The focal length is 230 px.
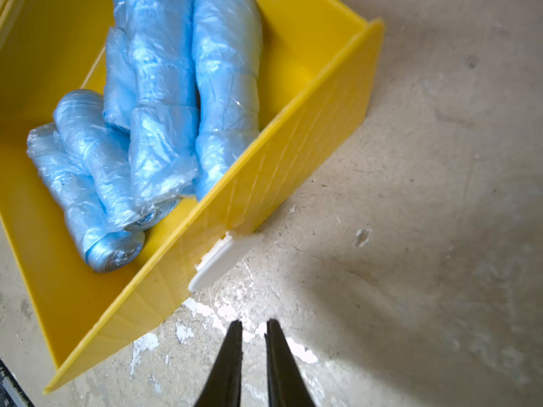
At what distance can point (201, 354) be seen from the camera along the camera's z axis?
0.146 meters

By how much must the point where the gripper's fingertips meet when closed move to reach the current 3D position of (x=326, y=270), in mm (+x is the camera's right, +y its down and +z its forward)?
(36, -17, 30)

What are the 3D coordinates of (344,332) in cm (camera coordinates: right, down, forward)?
(3.6, 6.2, 12.1)

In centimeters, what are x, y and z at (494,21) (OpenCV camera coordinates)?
(9.7, -7.4, 10.9)

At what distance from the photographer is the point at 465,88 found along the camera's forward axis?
4.35 inches

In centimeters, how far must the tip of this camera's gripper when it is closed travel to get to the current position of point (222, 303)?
5.5

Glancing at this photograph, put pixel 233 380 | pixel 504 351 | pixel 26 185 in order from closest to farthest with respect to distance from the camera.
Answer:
1. pixel 233 380
2. pixel 504 351
3. pixel 26 185

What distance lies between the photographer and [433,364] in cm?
10.9

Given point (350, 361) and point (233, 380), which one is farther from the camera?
point (350, 361)

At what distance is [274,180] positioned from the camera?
0.094 m

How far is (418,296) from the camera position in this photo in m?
0.112

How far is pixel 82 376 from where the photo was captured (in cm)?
18.3

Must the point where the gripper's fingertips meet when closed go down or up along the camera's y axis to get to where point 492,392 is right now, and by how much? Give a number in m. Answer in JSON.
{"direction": "down", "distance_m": 0.022}

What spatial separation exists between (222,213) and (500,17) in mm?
143

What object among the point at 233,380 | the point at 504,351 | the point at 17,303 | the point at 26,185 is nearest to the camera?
the point at 233,380

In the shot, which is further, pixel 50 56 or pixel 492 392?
pixel 50 56

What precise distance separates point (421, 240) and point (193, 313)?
0.138m

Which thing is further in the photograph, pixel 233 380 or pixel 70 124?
pixel 70 124

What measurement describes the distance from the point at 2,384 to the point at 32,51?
316mm

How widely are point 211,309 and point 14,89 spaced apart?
199mm

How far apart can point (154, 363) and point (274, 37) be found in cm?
21.5

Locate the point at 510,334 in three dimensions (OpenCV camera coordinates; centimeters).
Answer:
(9.6, 5.0, 10.2)

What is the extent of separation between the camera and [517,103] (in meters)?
0.105

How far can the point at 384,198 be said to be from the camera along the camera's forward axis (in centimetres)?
11.8

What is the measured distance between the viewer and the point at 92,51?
6.58 inches

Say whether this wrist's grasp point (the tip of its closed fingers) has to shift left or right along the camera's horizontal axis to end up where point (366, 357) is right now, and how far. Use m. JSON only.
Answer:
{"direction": "right", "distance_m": 0.054}
